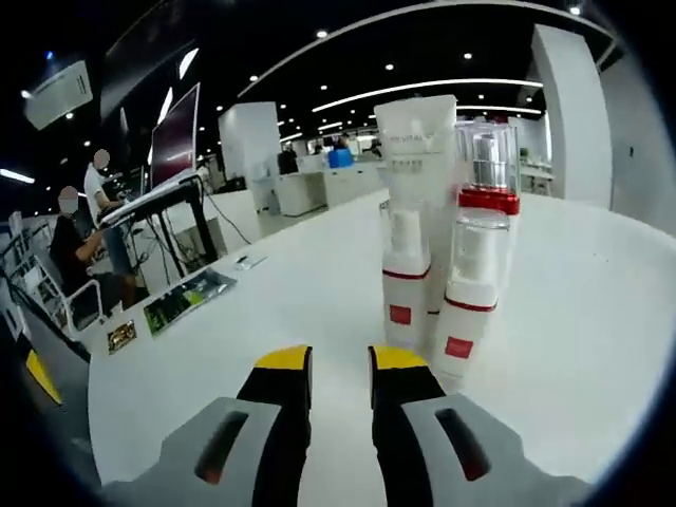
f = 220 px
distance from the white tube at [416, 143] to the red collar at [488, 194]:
5.3 cm
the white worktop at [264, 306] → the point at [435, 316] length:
20.5 cm
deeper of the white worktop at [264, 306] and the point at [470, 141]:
the white worktop at [264, 306]
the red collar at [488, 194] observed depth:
9.6 cm
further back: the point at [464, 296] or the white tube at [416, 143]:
the white tube at [416, 143]
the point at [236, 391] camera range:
14.9 cm
